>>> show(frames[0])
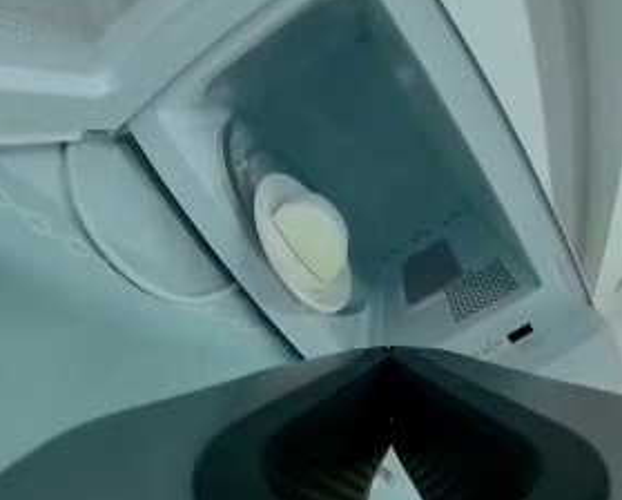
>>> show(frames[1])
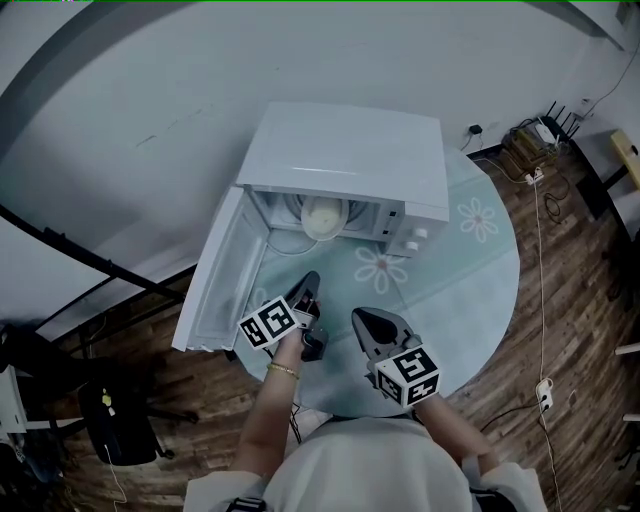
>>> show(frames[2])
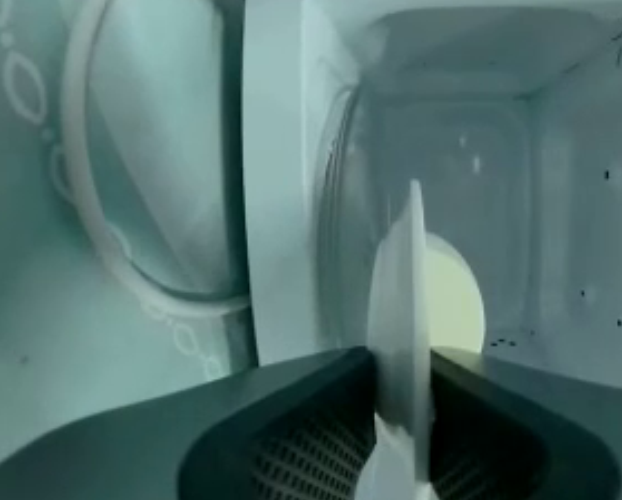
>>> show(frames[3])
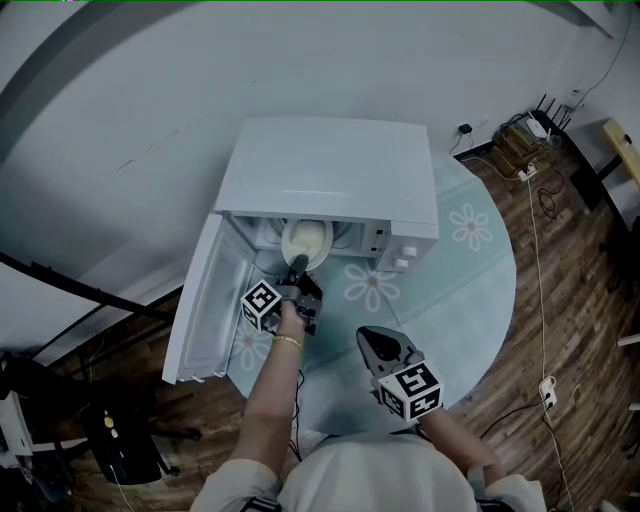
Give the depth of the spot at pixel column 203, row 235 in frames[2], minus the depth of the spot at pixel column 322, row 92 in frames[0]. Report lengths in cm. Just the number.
-28.2

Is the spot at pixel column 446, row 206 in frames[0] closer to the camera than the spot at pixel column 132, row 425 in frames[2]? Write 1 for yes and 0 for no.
0

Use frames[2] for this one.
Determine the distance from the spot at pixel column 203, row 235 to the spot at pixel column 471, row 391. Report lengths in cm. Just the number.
12.0

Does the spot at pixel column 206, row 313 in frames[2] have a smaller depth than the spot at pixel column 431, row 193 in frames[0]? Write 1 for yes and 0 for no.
1

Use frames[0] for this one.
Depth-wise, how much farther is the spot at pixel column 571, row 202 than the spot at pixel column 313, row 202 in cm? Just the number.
77.7

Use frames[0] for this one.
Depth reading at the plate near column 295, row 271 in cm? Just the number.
26.6

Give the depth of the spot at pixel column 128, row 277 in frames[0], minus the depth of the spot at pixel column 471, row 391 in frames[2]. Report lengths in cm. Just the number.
13.9

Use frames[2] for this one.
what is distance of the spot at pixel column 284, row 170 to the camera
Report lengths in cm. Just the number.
14.3

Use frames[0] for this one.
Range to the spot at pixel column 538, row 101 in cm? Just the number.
67.8

